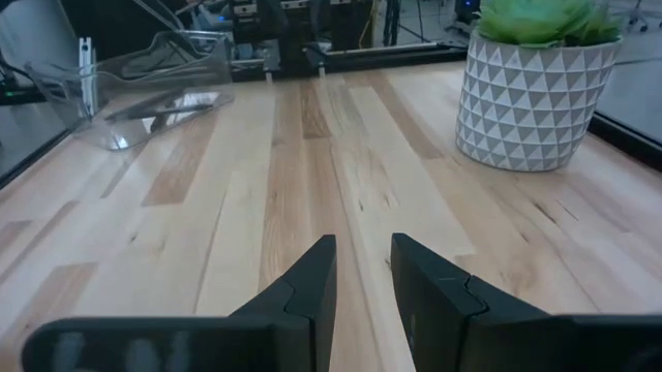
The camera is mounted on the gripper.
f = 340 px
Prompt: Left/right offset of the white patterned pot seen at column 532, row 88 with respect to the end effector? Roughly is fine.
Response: right: 0.17m

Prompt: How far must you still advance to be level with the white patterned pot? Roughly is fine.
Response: approximately 0.22m

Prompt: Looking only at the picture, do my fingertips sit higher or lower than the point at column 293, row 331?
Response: higher

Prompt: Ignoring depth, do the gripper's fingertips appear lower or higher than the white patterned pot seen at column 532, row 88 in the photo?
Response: lower

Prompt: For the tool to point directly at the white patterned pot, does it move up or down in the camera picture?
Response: up

